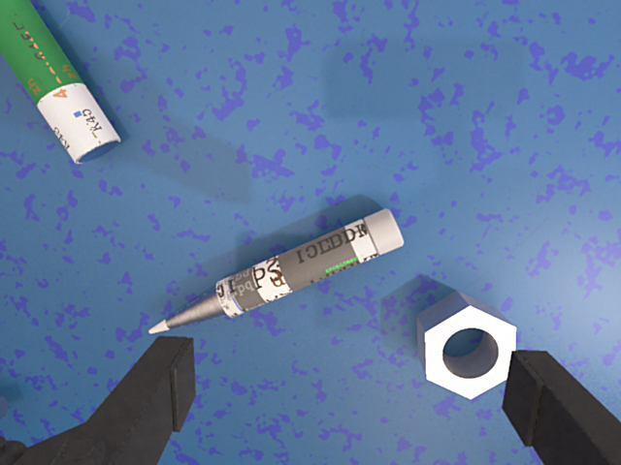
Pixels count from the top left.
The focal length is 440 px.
Which way should you move, and how far in each direction, so you point directly at the battery at (53, 82)?
(A) left 4.6in and up 3.1in
(B) left 4.6in and down 3.1in
(C) right 4.6in and down 3.1in
(D) right 4.6in and up 3.1in
Answer: A
From where the fingers are now, what move reaches the marker at (292, 270)? Give all three directions.
(A) right 0.8in, up 0.1in and forward 3.0in
(B) left 0.8in, up 0.1in and forward 3.0in
Answer: B
To have my jaws aim straight at the surface at (5, 152), which way in my camera view: up or down?
(A) down
(B) up
Answer: B
What is the Euclidean distance from the gripper fingertips to the nut at (473, 364)?
(A) 4.4in
(B) 3.0in
(C) 2.1in
Answer: A
Which way should I jog the tool to line it up with the surface at (610, 315), left or right?
(A) left
(B) right
Answer: B
Is the surface at (379, 448) positioned to the left or right of the gripper in this frame?
(A) right
(B) left
Answer: A
Which way should I jog the tool to line it up with the surface at (5, 152), left or right?
(A) left
(B) right
Answer: A
